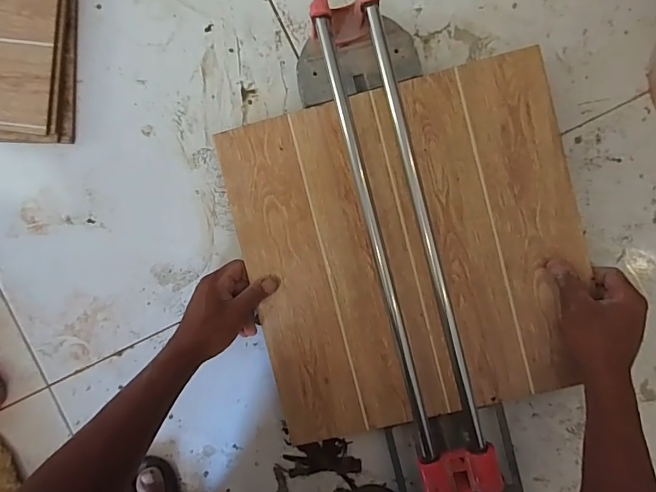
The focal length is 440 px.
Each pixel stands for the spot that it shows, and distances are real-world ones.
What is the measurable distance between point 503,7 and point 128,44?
0.475m

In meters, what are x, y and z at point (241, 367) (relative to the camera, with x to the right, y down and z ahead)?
(-0.112, 0.158, 0.571)

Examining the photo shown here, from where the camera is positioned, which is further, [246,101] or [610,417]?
[246,101]

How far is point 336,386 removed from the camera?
0.538 metres

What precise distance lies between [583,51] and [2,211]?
0.772 meters

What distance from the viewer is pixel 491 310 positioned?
51.7cm

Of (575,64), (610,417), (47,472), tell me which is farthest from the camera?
(575,64)

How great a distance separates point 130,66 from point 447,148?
41.6 cm

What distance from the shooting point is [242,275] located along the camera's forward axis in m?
0.537

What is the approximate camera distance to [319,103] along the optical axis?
52.0cm

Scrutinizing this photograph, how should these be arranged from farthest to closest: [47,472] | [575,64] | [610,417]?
[575,64], [610,417], [47,472]

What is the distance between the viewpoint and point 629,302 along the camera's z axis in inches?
18.19

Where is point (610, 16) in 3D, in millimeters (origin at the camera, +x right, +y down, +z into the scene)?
(342, -278, 525)

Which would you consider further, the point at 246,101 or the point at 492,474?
the point at 246,101

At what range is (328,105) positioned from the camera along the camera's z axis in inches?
20.42

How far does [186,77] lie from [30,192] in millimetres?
257

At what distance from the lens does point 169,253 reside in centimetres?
57.5

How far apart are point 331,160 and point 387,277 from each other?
6.12 inches

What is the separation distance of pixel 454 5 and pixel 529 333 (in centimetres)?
41.0

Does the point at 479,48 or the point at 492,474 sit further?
the point at 479,48

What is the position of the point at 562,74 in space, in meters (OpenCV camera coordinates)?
(0.286, -0.209, 0.529)

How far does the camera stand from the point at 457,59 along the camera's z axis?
540mm

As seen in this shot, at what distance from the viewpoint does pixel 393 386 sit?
0.533 m
